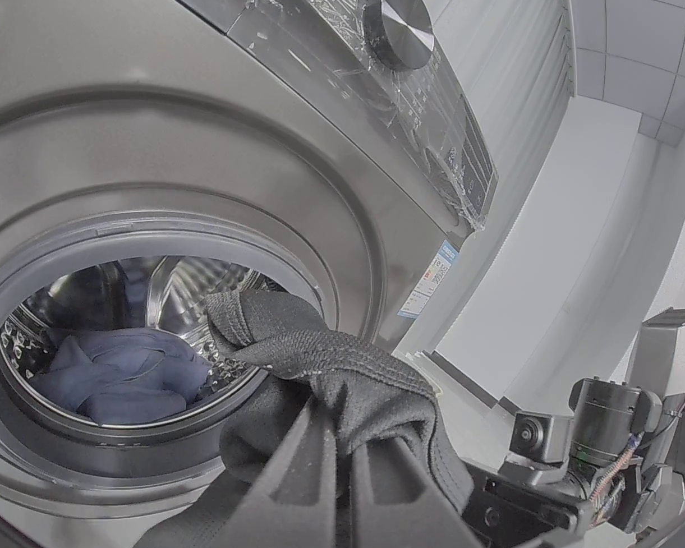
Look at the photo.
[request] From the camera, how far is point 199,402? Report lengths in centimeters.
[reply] 36.6
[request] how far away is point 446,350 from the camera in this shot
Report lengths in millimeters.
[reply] 2364
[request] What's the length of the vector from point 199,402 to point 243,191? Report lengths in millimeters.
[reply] 333
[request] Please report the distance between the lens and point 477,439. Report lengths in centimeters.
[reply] 149.1
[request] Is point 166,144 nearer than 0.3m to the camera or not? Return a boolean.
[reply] True
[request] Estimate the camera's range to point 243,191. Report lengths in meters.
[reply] 0.171
